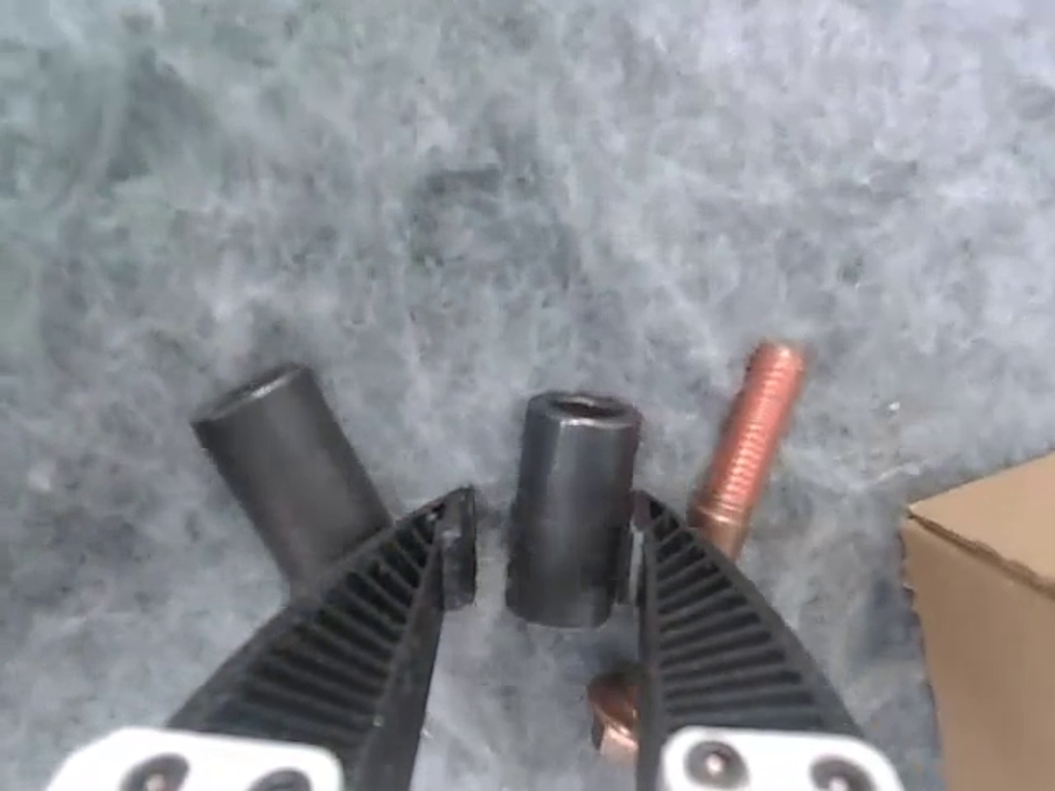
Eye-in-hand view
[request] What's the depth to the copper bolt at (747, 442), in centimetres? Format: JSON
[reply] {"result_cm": 12.8}
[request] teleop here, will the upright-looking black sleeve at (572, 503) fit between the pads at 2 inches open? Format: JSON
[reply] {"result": true}
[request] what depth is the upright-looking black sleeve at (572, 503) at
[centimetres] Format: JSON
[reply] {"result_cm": 12.1}
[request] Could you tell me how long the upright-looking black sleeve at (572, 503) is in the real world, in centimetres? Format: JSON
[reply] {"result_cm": 3.9}
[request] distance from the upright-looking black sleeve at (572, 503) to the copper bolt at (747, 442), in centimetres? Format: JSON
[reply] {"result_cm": 3.2}
